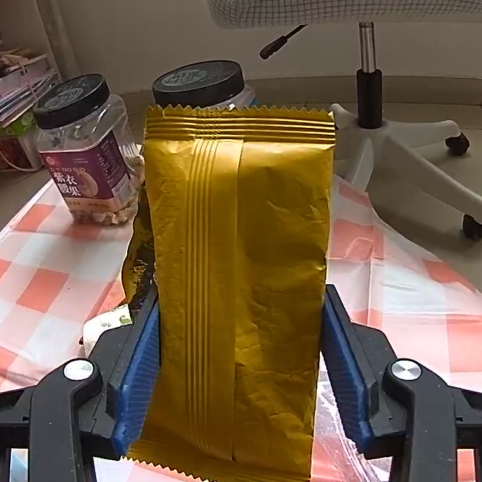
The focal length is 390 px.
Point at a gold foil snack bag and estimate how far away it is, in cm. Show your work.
Pixel: (239, 184)
Edges: (159, 297), (321, 306)
Apparent size = √((321 - 159)² + (306 - 297)²) = 162 px
True size ≈ 4.5 cm
Distance = focal length × true size / apparent size = 390 × 4.5 / 162 = 10.8 cm
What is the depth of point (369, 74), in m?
0.679
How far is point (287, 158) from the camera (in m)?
0.101
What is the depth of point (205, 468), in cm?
10.7
